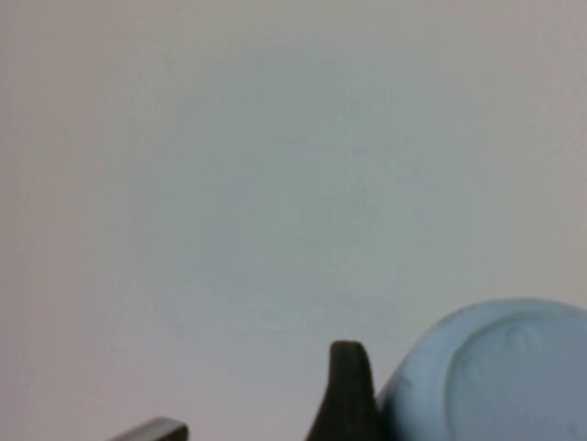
Query: is pixel (79, 97) nearer to camera compared to pixel (359, 373)
Reply YES or NO.
Result: NO
Query: Estimate how far from the lens pixel (35, 163) is. (in mm) Use a full sentence.
Result: Seen from the camera, pixel (35, 163) lies at a depth of 396 millimeters.
Query: Tell which is farther away: pixel (359, 378) or pixel (282, 73). Use a full sentence.
Result: Checking pixel (359, 378) against pixel (282, 73), the farther from the camera turns out to be pixel (282, 73).
Query: What's the depth of pixel (356, 410) in this frame, in mm? Use a full sentence.
Result: Looking through the camera, pixel (356, 410) is about 91 millimeters away.
Query: Estimate how far pixel (359, 378) lies from pixel (79, 97) in the physical scene. (in mm) Use a full sentence.
Result: The actual distance between pixel (79, 97) and pixel (359, 378) is close to 352 millimeters.
